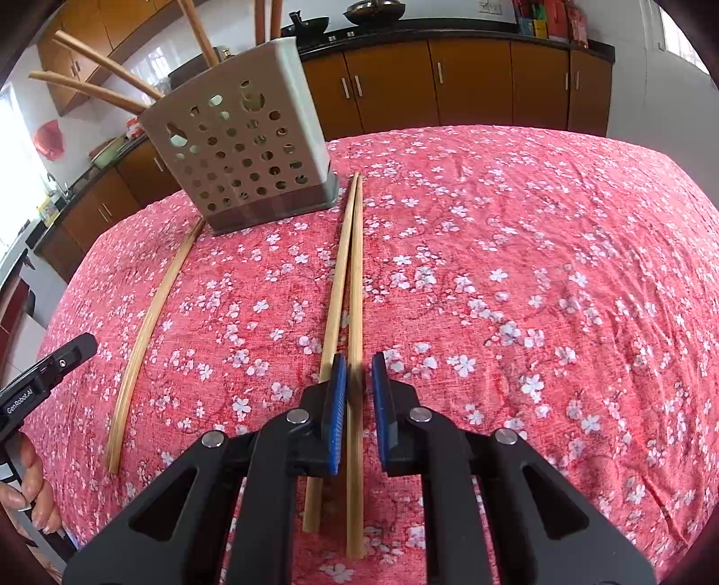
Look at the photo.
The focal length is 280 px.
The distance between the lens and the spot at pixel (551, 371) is 10.6 cm.
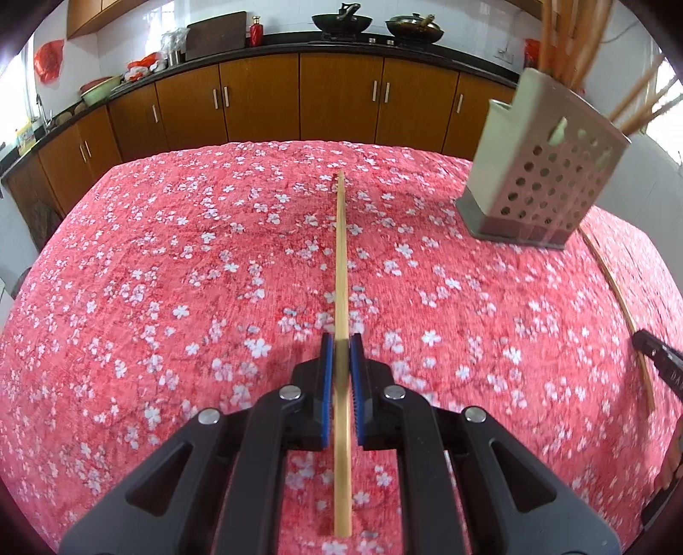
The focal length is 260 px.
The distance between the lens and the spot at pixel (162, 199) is 20.9 cm.
